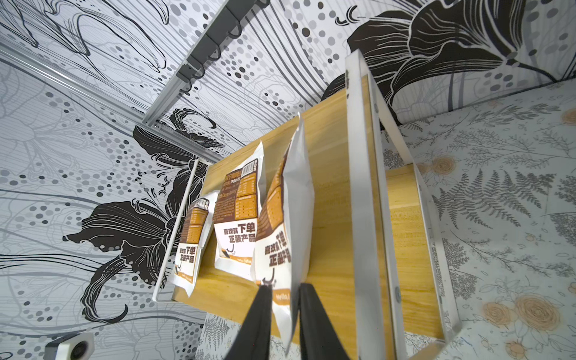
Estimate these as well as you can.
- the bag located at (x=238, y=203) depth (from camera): 8 inches.
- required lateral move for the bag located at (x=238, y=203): Left.
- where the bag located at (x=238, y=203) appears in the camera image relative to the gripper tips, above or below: Above.
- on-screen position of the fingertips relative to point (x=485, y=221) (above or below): Below.
